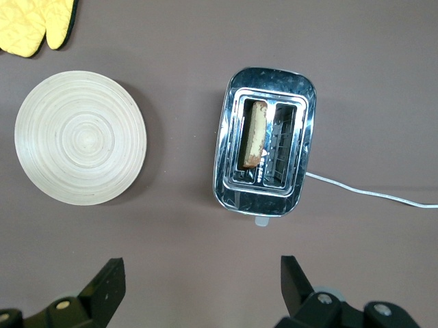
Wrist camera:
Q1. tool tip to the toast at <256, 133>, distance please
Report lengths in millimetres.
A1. 268

